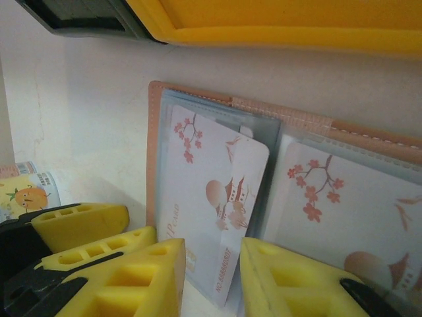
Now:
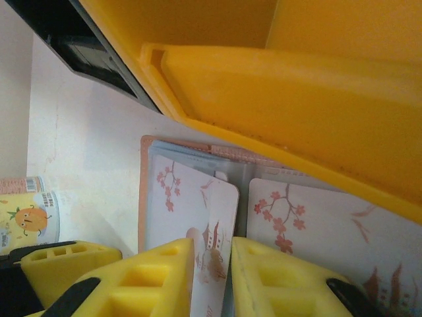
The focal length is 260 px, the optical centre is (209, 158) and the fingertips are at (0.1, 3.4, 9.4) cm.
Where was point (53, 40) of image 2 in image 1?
[27, 1]
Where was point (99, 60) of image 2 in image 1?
[81, 7]
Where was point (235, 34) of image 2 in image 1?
out of view
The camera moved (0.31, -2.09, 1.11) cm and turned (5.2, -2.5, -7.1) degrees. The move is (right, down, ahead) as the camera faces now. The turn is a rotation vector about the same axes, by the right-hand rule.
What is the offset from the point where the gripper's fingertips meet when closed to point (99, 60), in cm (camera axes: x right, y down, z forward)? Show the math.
Same point in image 1: (81, 7)
Lens distortion: small
Corrected for the turn = (81, 7) rotated by (-5.2, 2.5, 7.1) degrees = (117, 27)
Shift in y = 27 - 60 = -33 px
Pixels from centre = 27 - 158 = -131 px
Depth = (focal length × move down - pixels from centre × move ahead) / shift = (260 × (-2.09) - (-131) × 1.11) / (-33) = (-543.4 - (-145.41)) / (-33) = -397.99 / (-33) = 12.1 cm
Right of the camera = (x - centre x) × depth / focal length = (99 - 209) × 12.1 / 260 = -5.1 cm
Down from the camera = (y - centre y) × depth / focal length = (60 - 158) × 12.1 / 260 = -4.6 cm
From the fingertips = (right, down, depth) - fingertips = (-5.1, -4.6, 12.1) - (0.1, 3.4, 9.4) = (-5.2, -8.0, 2.7) cm
Between the fingers? no
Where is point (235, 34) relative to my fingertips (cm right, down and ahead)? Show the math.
Same point in image 1: out of view, so can't triangulate
Depth ≈ 8.2 cm
Right of the camera = (x - centre x) × depth / focal length = (235 - 209) × 8.2 / 260 = 0.8 cm
Down from the camera = (y - centre y) × depth / focal length = (34 - 158) × 8.2 / 260 = -3.9 cm
From the fingertips = (right, down, depth) - fingertips = (0.8, -3.9, 8.2) - (0.1, 3.4, 9.4) = (0.7, -7.3, -1.2) cm
Between the fingers? no
